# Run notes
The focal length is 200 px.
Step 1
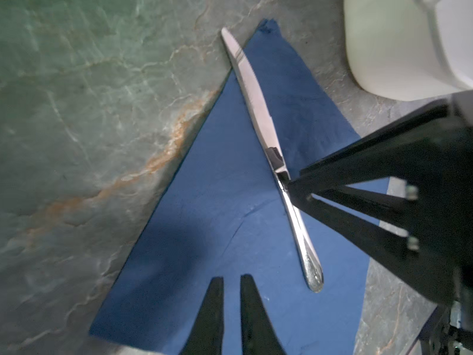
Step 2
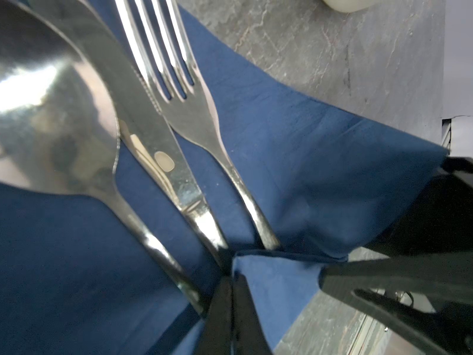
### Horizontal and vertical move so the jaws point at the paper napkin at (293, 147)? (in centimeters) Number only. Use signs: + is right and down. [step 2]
4.1, -4.7

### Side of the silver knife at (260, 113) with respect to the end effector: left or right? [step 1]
right

